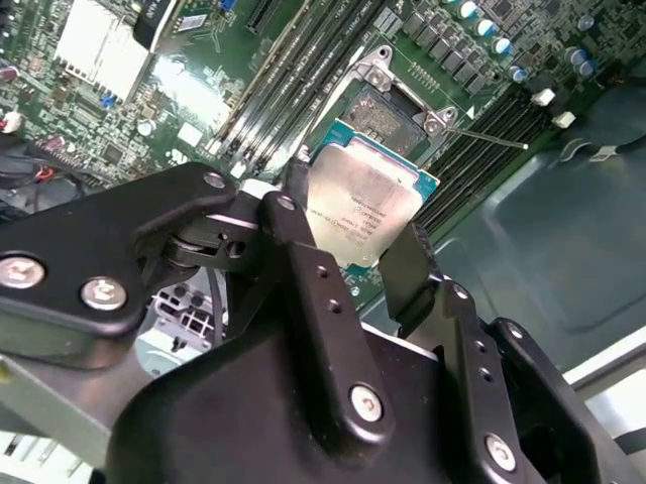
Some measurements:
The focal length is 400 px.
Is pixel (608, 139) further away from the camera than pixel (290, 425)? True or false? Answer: true
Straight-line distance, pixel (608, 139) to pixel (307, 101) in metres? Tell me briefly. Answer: 0.173 meters
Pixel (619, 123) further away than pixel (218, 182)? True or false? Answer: true
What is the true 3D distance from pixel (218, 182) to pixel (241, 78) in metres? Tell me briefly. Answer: Somewhere around 0.160 meters.
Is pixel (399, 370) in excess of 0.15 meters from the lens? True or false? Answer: false
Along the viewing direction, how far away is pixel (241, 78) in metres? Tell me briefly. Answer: About 0.244 meters from the camera.
